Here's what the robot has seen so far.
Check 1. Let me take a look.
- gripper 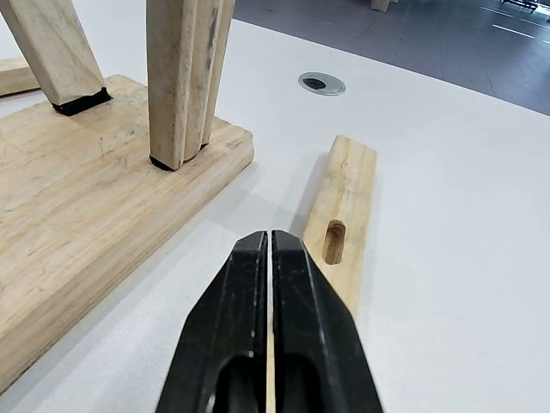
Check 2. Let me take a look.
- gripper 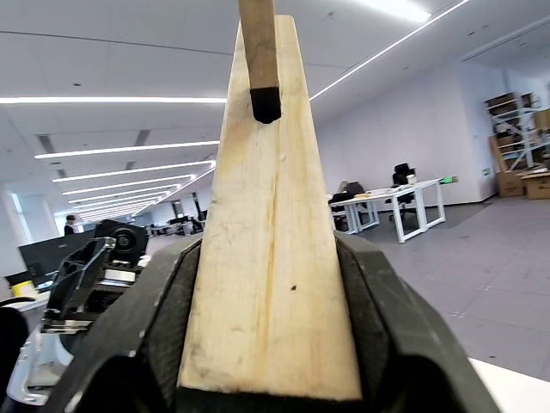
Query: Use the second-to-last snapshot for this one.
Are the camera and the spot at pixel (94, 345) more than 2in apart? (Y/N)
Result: Y
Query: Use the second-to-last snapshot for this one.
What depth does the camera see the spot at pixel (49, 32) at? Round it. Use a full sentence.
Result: The distance from the camera to the spot at pixel (49, 32) is 6in.
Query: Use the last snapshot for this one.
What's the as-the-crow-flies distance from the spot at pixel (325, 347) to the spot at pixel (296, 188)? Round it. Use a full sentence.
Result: The Euclidean distance from the spot at pixel (325, 347) to the spot at pixel (296, 188) measures 2in.
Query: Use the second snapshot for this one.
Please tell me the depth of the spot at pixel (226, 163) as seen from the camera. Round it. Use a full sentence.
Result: The estimated depth of the spot at pixel (226, 163) from the camera is 4in.
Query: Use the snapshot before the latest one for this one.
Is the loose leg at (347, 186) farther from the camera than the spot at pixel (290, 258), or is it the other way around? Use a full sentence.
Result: In terms of distance to the camera, between the loose leg at (347, 186) and the spot at pixel (290, 258) the larger belongs to the loose leg at (347, 186).
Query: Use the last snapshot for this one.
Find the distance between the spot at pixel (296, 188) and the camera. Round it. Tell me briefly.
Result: The depth of the spot at pixel (296, 188) is 4in.
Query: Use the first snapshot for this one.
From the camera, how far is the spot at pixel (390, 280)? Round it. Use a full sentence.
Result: The camera's distance to the spot at pixel (390, 280) comes out to 6in.
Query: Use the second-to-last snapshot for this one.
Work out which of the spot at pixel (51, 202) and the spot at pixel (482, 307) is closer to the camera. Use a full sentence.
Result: Of the two, the spot at pixel (51, 202) and the spot at pixel (482, 307), the one nearest the camera is the spot at pixel (51, 202).
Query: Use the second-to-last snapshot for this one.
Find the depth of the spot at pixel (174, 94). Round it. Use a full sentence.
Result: In camera coordinates, the spot at pixel (174, 94) has a depth of 5in.
